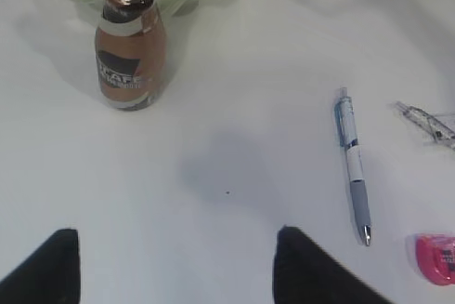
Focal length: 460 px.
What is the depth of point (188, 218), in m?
0.385
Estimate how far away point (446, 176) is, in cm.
42.0
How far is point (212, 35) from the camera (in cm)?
45.9
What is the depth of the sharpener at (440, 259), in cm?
37.0
